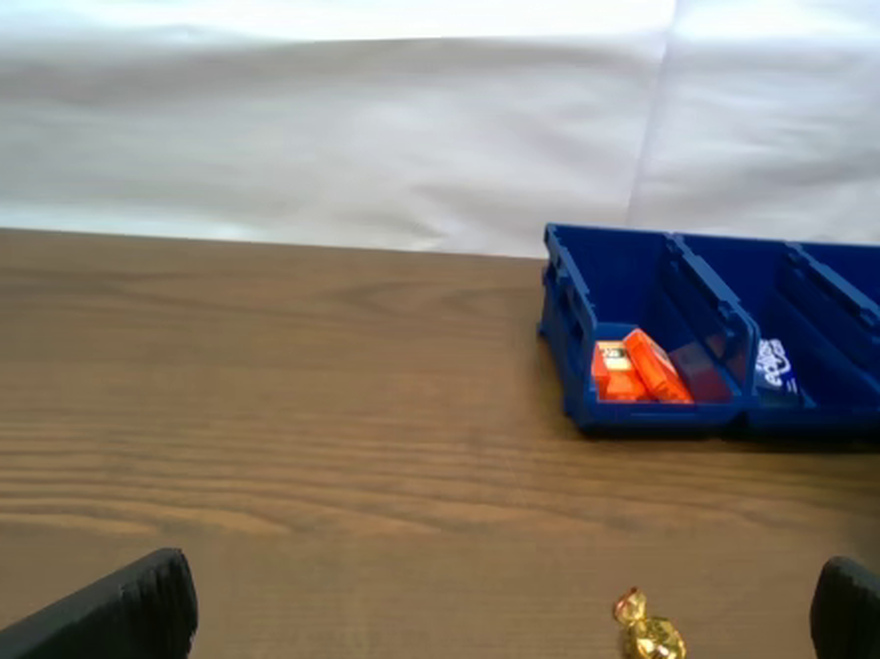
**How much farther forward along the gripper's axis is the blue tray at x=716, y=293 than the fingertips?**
Approx. 12.4 in

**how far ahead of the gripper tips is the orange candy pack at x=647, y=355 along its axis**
Approx. 12.7 in

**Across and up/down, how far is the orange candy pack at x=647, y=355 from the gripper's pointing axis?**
3.4 in right / 4.6 in down

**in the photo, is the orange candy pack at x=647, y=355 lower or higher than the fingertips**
Higher

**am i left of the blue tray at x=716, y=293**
Yes

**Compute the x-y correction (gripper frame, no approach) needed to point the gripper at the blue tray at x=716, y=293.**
4.8 in right / 2.7 in down

